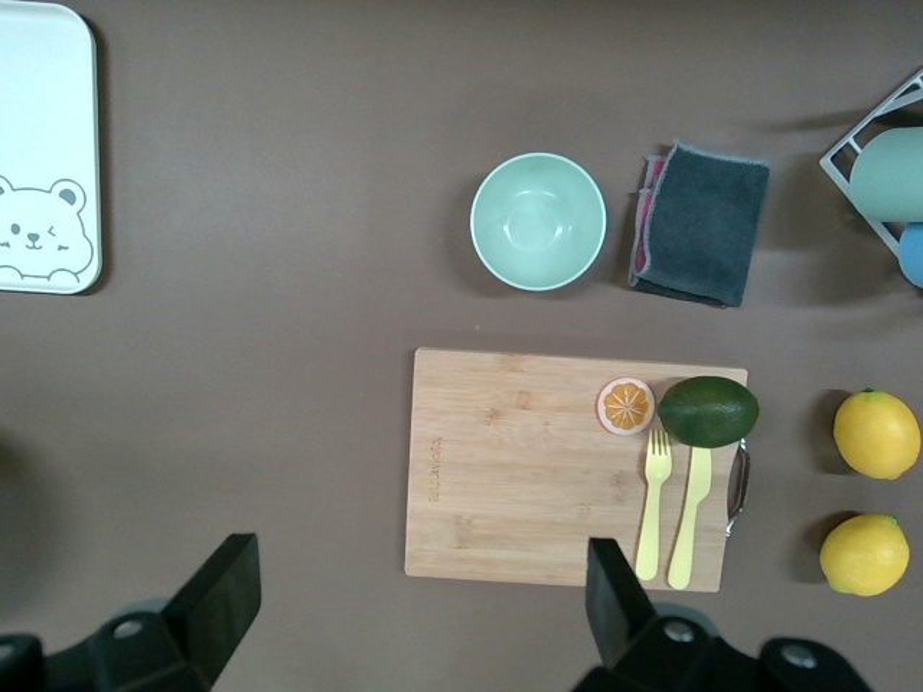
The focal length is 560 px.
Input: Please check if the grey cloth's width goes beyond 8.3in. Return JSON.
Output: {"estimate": false}
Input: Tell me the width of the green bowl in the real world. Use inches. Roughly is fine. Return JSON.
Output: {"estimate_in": 5}
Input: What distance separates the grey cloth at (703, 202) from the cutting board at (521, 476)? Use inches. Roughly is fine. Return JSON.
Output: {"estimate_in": 13}
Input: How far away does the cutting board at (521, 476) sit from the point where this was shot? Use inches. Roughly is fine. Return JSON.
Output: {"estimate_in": 22}
